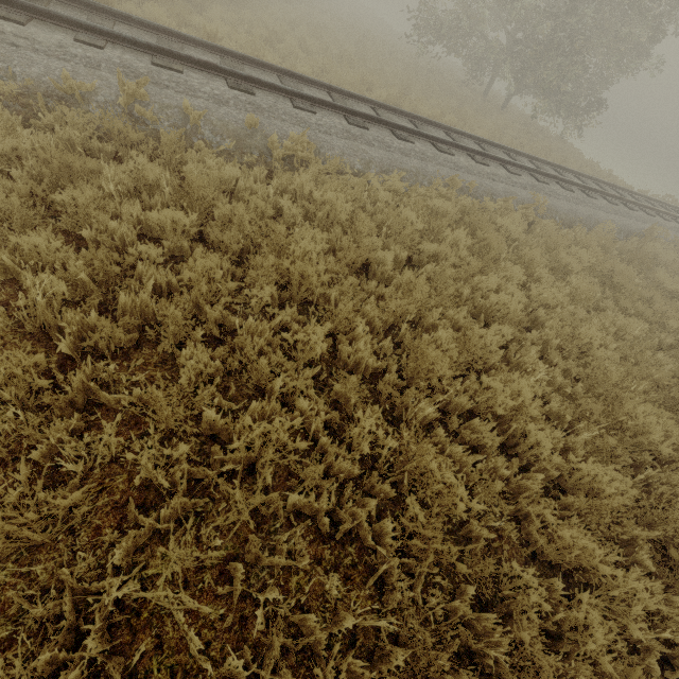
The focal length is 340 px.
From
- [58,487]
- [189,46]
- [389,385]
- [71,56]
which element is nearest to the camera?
[58,487]

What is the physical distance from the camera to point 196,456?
115 inches

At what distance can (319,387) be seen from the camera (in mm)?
3818

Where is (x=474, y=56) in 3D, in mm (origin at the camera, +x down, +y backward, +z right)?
(-17424, -20922, 8336)

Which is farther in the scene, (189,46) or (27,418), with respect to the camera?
(189,46)

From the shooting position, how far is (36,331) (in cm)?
314

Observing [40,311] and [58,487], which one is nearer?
[58,487]

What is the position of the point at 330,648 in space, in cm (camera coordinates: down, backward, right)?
(219, -241, -6)

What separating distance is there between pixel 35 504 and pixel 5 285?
2.28 meters

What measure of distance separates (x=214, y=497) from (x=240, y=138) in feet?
20.4

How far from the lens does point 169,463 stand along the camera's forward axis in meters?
2.82

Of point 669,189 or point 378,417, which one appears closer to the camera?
point 378,417

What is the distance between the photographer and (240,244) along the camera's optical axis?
14.9 ft

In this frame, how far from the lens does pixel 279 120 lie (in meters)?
7.18

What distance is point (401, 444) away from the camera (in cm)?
340

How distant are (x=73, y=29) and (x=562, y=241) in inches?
426

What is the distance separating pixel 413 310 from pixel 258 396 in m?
2.38

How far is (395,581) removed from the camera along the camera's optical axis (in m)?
2.65

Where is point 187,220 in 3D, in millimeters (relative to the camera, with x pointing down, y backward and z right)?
(-1439, -4094, -1836)

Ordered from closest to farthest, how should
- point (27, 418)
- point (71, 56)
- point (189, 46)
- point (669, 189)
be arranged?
point (27, 418), point (71, 56), point (189, 46), point (669, 189)

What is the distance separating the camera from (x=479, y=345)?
475 cm

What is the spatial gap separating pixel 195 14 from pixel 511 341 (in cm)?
1505

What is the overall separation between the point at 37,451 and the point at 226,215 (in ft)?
11.3
